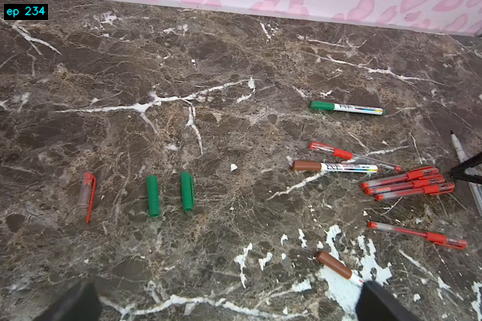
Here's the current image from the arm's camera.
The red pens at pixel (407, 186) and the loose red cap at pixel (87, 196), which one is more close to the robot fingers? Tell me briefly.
Nearer: the loose red cap

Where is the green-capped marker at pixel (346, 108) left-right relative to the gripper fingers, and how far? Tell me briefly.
About 8.0 inches to the right.

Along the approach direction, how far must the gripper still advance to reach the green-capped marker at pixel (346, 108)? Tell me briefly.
Estimated 14.1 inches.

